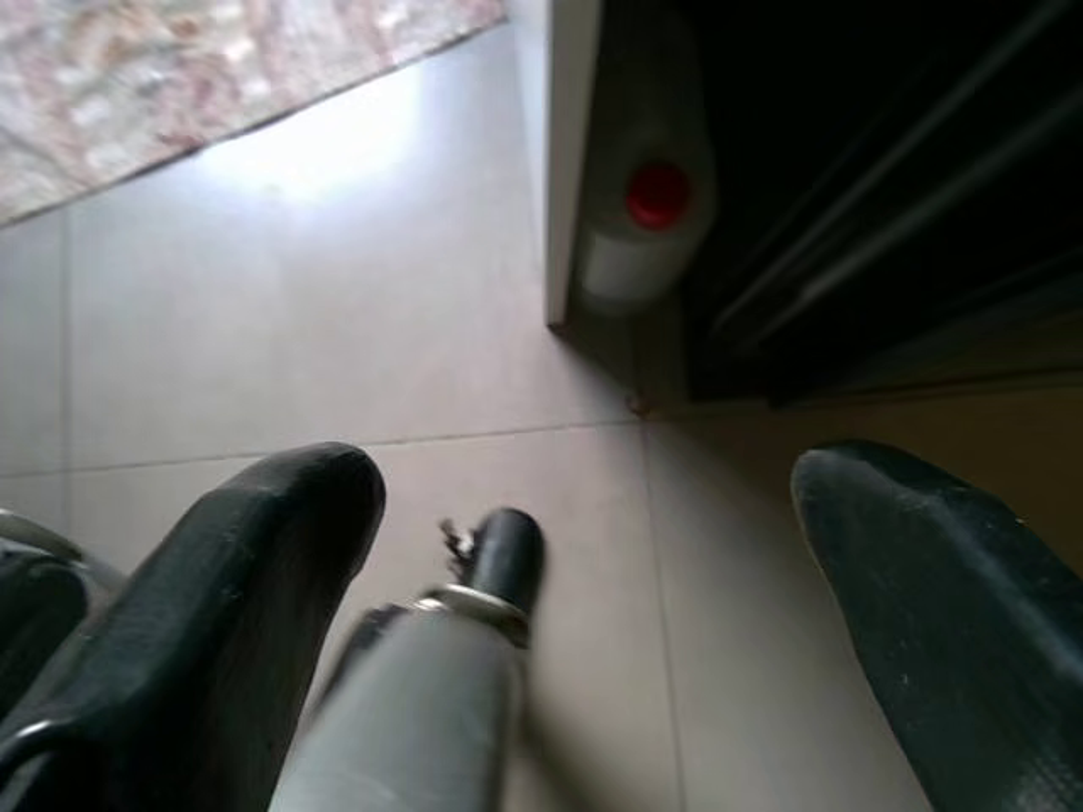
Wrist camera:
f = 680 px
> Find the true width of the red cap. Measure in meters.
Roughly 0.046 m
